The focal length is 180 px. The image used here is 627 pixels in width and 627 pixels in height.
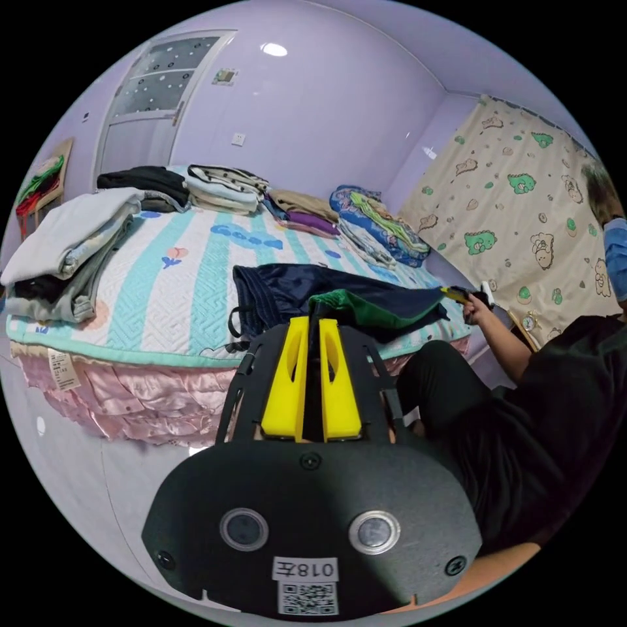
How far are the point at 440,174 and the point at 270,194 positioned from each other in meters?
2.01

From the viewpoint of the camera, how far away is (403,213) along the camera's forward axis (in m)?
1.99

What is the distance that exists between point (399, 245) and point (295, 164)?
5.159ft

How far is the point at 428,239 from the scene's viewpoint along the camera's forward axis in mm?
1727

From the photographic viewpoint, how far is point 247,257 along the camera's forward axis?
63.2 centimetres

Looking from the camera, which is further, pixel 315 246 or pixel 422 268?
pixel 422 268

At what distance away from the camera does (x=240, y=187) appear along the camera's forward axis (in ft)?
2.72

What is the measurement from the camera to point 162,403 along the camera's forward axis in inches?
13.95

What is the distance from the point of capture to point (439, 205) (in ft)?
5.07

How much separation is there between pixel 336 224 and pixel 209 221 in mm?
880

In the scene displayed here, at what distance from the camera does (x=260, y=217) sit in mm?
981

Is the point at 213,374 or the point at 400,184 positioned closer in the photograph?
the point at 213,374

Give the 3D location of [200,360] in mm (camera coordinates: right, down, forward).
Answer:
(-252, 89, 350)

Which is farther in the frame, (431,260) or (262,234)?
(431,260)

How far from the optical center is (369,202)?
1957 millimetres

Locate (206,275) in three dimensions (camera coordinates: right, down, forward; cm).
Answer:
(-30.9, -12.3, 45.4)

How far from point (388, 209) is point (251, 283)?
2.56 metres

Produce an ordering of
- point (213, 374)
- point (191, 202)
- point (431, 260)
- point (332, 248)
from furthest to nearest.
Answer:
point (431, 260) → point (332, 248) → point (191, 202) → point (213, 374)

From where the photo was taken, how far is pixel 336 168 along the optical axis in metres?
1.90

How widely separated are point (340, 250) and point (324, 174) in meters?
1.61

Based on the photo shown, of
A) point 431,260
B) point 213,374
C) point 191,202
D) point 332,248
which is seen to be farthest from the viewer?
point 431,260

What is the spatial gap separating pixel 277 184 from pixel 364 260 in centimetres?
163.4

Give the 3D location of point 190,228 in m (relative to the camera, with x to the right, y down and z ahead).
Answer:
(-0.514, -0.370, 0.593)
